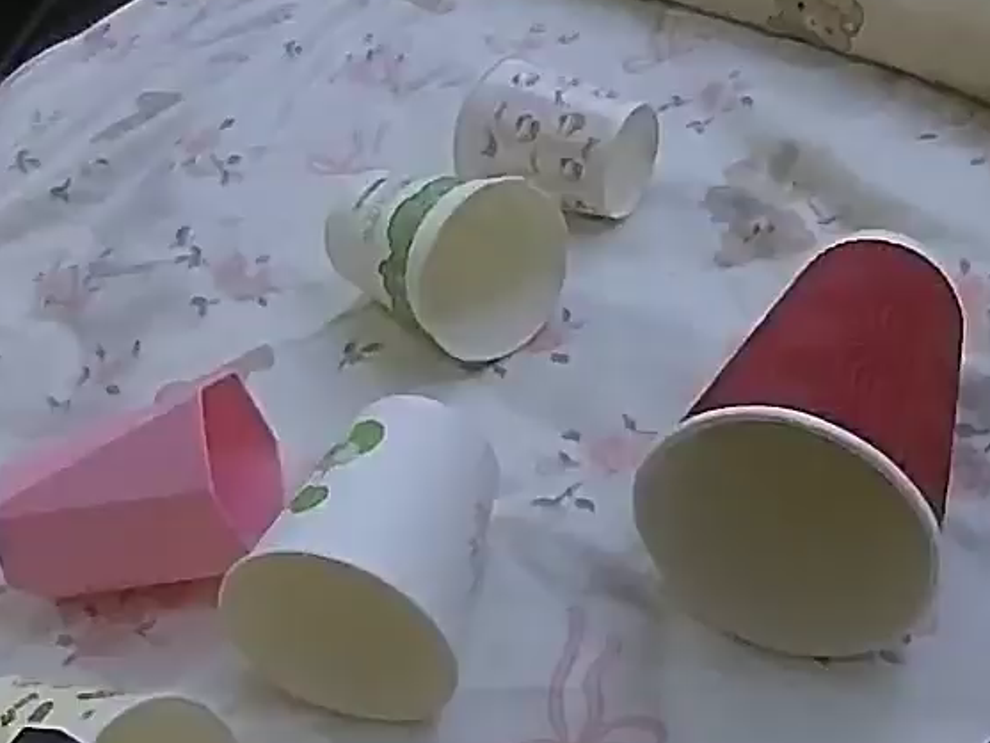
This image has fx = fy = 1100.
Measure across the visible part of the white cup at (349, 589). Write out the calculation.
Actual size: about 9.5 cm
Opposite edges: (323, 706), (393, 397)
Apparent size = sqrt((393 - 323)^2 + (706 - 397)^2) = 317 px
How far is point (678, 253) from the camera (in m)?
0.45
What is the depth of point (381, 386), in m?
0.42
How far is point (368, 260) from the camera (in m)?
0.42
